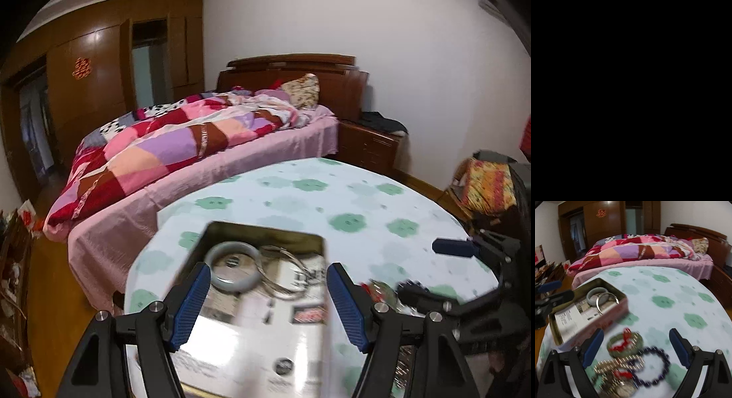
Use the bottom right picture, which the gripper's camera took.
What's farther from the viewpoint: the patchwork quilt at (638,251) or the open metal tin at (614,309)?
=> the patchwork quilt
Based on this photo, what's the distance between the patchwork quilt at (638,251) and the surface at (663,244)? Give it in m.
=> around 0.481 m
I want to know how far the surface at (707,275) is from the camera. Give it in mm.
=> around 1050 mm
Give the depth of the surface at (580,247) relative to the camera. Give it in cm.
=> around 357.3 cm
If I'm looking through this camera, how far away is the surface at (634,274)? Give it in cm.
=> around 36.3 cm
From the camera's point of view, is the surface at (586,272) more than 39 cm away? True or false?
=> true
